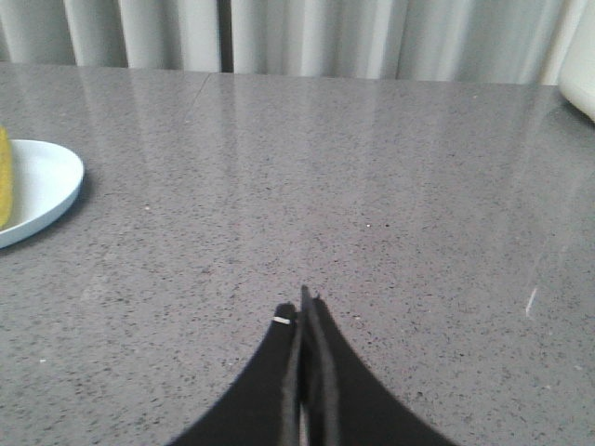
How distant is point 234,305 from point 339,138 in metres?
0.300

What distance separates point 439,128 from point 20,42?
668 millimetres

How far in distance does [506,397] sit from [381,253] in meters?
0.142

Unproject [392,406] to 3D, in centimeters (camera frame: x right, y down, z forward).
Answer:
(1.5, 3.0, 7.0)

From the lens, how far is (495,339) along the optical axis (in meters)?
0.311

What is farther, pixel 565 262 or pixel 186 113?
pixel 186 113

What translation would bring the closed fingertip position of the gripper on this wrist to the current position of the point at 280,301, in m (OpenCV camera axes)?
(-0.013, 0.033, 0.216)

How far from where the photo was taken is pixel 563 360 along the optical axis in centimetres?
29.8

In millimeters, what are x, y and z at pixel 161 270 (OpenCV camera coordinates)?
(-103, 45, 355)

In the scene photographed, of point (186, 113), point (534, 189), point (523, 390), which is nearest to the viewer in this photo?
point (523, 390)

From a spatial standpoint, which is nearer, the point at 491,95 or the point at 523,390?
the point at 523,390

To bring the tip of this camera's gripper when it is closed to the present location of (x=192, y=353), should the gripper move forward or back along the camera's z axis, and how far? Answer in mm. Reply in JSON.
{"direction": "forward", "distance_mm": 176}

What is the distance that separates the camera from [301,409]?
98 mm

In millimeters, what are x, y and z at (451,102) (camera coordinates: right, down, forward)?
(231, -162, 679)

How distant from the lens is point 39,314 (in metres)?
0.315

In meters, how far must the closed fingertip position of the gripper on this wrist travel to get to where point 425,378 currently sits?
0.197

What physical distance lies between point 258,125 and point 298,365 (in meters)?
0.523

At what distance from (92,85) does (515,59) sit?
2.170 feet

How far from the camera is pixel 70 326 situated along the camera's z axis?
308 millimetres

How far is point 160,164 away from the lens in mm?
494

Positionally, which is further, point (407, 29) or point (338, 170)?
point (407, 29)

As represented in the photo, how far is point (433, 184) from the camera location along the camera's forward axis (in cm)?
48.1

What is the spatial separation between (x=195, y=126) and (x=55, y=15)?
0.365 meters

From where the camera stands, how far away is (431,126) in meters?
0.605

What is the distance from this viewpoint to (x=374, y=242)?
0.395 meters

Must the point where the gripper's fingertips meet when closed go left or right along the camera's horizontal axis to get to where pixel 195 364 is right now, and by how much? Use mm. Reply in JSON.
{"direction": "left", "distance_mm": 64}

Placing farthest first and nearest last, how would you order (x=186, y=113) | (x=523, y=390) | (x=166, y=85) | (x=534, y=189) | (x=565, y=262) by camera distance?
(x=166, y=85)
(x=186, y=113)
(x=534, y=189)
(x=565, y=262)
(x=523, y=390)
